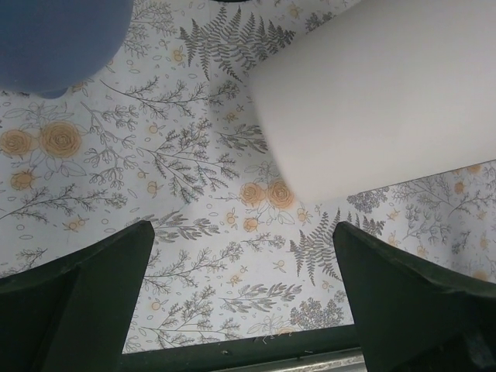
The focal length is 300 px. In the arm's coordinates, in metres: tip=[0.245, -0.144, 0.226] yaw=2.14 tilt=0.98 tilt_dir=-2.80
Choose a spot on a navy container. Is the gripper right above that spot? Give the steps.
Navy container: pixel (56, 42)
Where the gripper would land: (184, 217)
Offset right in the picture ≈ -0.111 m
Offset up in the picture ≈ 0.129 m
Picture right, in the arm's axes = (cos(yaw), sin(yaw)) = (cos(2.14), sin(2.14)) = (-0.539, 0.842)
Picture up, in the arm's axes = (-sin(yaw), cos(yaw)) = (-0.842, -0.539)
Move = offset right × picture right + offset up × picture up = -0.111 × (-0.539, 0.842) + 0.129 × (-0.842, -0.539) = (-0.049, -0.163) m
Target = tip + move = (0.245, -0.144) + (-0.049, -0.163) = (0.196, -0.307) m
Distance to move = √((-0.049)² + (-0.163)²) = 0.170 m
Lined up (within 0.02 m)? 0.170 ≥ 0.02, so no
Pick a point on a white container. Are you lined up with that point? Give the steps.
White container: pixel (380, 100)
Where the gripper would land: (184, 217)
Offset right in the picture ≈ 0.110 m
Offset up in the picture ≈ 0.086 m
Picture right, in the arm's axes = (cos(yaw), sin(yaw)) = (cos(2.14), sin(2.14)) = (-0.539, 0.842)
Picture up, in the arm's axes = (-sin(yaw), cos(yaw)) = (-0.842, -0.539)
Move = offset right × picture right + offset up × picture up = 0.110 × (-0.539, 0.842) + 0.086 × (-0.842, -0.539) = (-0.132, 0.046) m
Target = tip + move = (0.245, -0.144) + (-0.132, 0.046) = (0.113, -0.098) m
Distance to move = √((-0.132)² + 0.046²) = 0.140 m
Lined up (within 0.02 m)? 0.140 ≥ 0.02, so no
